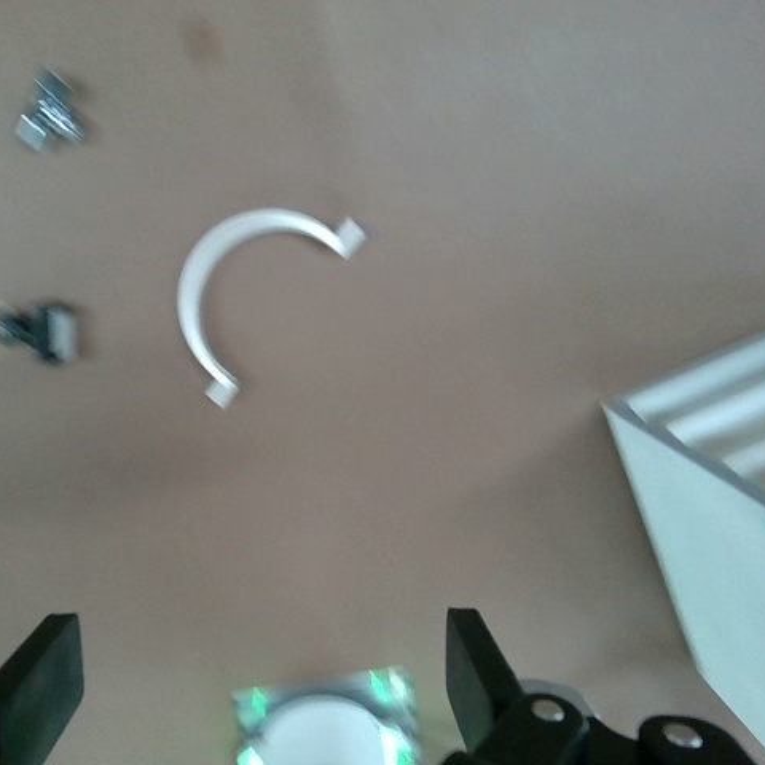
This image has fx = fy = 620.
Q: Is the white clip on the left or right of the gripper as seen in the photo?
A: left
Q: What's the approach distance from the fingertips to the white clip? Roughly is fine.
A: approximately 37 cm
